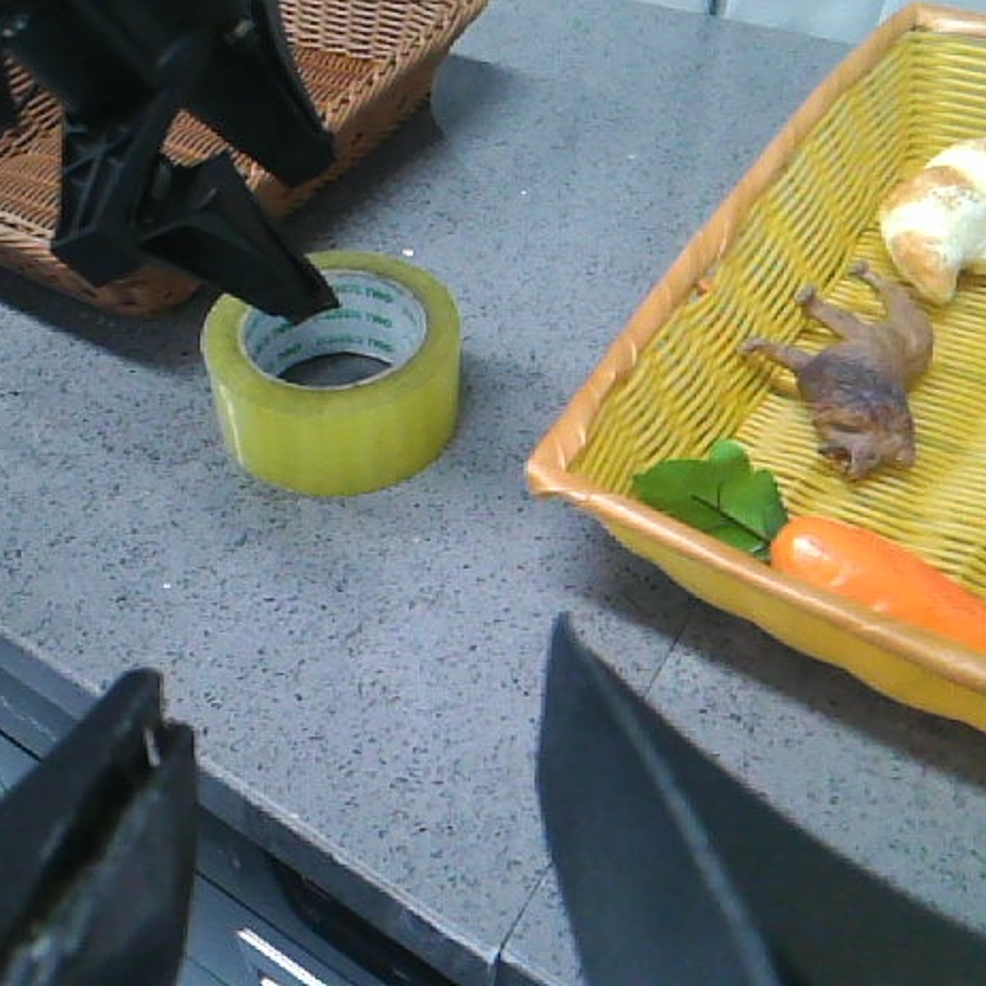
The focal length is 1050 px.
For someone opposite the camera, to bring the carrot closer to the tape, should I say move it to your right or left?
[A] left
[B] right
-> B
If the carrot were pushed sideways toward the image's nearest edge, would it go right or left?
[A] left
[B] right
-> B
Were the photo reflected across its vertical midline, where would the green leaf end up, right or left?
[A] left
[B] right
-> A
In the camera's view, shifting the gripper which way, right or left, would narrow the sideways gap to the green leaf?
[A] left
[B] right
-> B
